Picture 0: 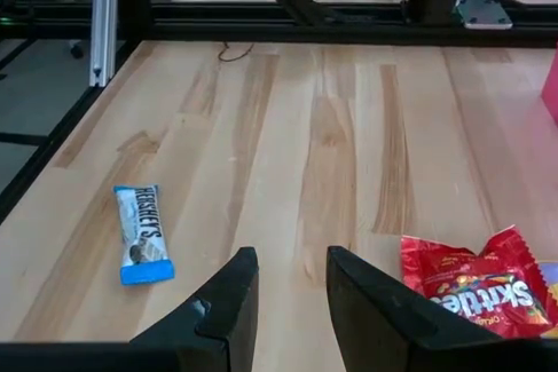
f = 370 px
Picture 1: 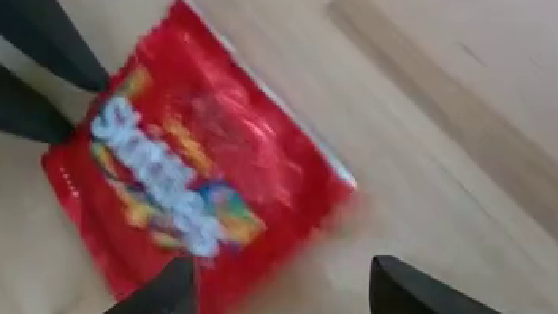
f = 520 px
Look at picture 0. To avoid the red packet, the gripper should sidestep left.
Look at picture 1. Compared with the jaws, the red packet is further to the left in the image.
